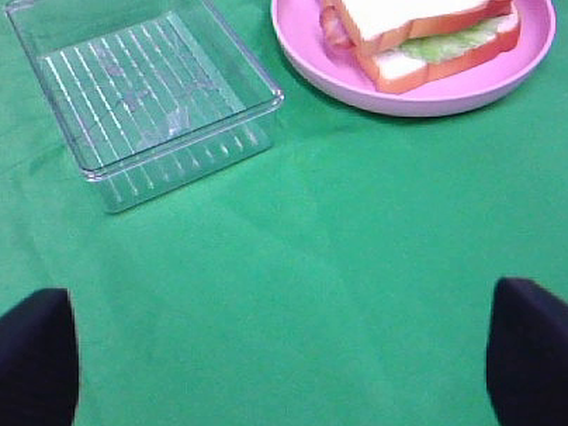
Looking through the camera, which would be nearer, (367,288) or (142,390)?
(142,390)

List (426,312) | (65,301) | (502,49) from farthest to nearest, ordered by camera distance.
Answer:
(502,49), (426,312), (65,301)

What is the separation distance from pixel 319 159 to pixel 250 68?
7.7 cm

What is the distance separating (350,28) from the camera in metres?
0.484

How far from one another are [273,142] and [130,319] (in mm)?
154

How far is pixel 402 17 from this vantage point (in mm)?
473

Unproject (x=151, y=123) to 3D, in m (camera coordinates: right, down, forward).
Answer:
(-0.094, -0.064, 0.487)

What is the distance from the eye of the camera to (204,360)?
384 mm

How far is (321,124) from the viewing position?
19.07 inches

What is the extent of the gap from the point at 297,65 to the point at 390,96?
0.073 meters

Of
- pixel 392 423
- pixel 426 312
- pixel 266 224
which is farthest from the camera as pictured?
pixel 266 224

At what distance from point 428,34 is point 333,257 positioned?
0.183m

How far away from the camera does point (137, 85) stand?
0.511m

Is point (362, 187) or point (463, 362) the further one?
point (362, 187)

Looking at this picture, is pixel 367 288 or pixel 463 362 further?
pixel 367 288

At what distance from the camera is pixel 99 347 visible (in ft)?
1.279

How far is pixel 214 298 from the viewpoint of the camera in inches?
15.99

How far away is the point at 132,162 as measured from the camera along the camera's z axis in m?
0.414

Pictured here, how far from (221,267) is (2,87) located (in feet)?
0.765

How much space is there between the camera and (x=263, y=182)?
1.494 feet

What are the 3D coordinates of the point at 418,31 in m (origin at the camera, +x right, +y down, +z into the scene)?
(0.095, -0.128, 0.482)

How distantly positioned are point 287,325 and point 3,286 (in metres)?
0.168

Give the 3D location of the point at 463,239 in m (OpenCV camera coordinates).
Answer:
(0.109, 0.016, 0.428)
